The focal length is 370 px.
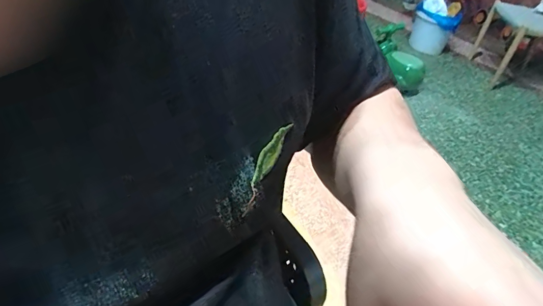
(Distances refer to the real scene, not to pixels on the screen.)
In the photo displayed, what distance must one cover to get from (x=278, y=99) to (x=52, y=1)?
0.157 meters

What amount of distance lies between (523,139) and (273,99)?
7.524 ft

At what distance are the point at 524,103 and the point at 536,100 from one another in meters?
0.064

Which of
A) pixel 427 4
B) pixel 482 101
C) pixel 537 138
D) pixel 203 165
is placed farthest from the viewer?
pixel 427 4

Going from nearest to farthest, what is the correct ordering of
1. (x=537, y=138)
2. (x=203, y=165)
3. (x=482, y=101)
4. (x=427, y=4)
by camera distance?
(x=203, y=165)
(x=537, y=138)
(x=482, y=101)
(x=427, y=4)

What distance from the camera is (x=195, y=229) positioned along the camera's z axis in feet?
0.714

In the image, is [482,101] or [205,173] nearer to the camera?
[205,173]

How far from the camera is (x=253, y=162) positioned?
0.784 ft

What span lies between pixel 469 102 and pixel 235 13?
242.4cm

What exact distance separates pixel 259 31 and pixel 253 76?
0.027 m

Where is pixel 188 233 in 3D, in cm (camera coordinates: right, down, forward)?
(-4.9, 4.7, 21.6)

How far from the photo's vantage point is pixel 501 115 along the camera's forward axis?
2173 millimetres

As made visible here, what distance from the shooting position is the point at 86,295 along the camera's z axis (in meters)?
0.191

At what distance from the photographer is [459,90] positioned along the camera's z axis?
231.9cm

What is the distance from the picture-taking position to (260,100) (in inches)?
9.13

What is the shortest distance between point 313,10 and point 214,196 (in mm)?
137

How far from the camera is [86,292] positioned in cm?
19.1

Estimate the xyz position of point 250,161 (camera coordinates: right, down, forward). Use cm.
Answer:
(-1.4, 0.5, 23.7)

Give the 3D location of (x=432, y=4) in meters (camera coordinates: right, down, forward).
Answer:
(1.063, -0.978, 2.442)

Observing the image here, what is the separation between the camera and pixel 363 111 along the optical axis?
13.03 inches

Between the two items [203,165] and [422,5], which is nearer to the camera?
[203,165]

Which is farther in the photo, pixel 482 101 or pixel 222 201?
pixel 482 101

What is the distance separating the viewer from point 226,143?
0.728 feet
